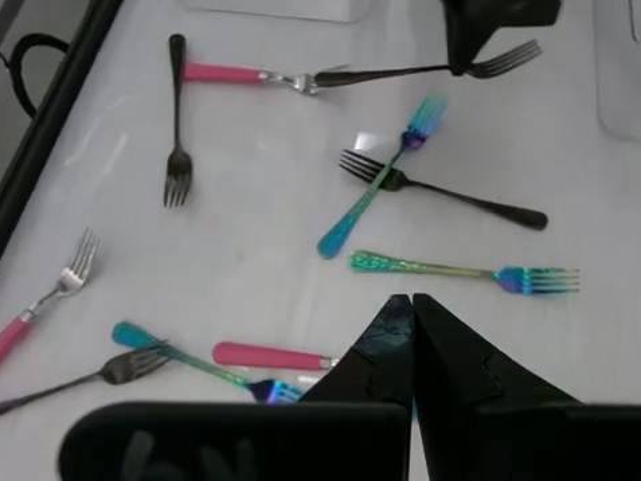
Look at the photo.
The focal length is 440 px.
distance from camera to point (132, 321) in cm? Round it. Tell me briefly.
Measured from the camera, point (132, 321) is 42 cm away.

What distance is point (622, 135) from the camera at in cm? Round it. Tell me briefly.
The range from the camera to point (622, 135) is 42 cm.

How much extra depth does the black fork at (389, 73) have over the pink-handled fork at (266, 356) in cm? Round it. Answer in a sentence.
How much farther the black fork at (389, 73) is than the pink-handled fork at (266, 356) from the camera: 9 cm.

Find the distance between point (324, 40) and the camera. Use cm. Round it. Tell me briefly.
Point (324, 40) lies at roughly 50 cm from the camera.

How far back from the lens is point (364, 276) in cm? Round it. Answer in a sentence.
From where the picture was taken, point (364, 276) is about 41 cm away.

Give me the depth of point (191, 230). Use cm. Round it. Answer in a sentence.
The estimated depth of point (191, 230) from the camera is 44 cm.

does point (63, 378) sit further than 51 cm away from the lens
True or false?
false

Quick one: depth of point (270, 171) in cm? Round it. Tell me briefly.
The camera is separated from point (270, 171) by 45 cm.

